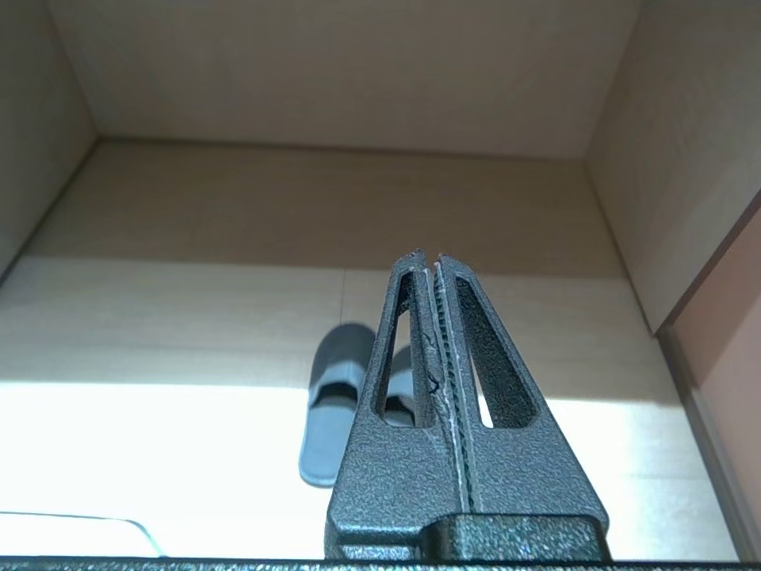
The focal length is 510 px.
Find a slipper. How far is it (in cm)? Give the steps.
Position in the image: (338, 365)
Opposite edges: (308, 482), (351, 324)
Size in the image = √((351 − 308)² + (482 − 324)²) = 164 px
Physical size ≈ 25.5 cm
Distance from the camera = focal length × physical size / size in the image = 510 × 25.5 / 164 = 79.3 cm
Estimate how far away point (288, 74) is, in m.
1.095
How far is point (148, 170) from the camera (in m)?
1.140
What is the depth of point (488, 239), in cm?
105.2
